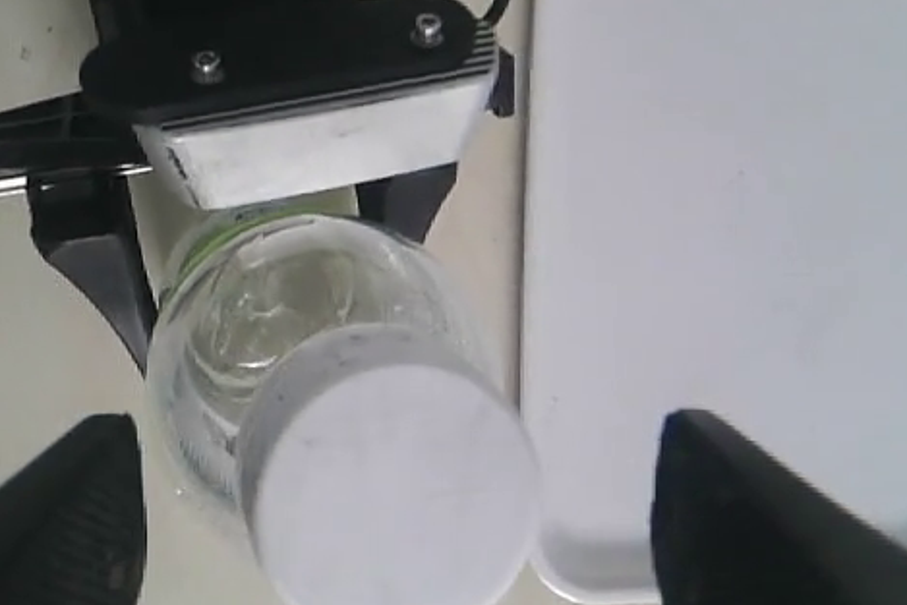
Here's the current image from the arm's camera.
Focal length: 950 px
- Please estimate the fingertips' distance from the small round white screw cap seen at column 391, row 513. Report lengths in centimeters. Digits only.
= 0.4
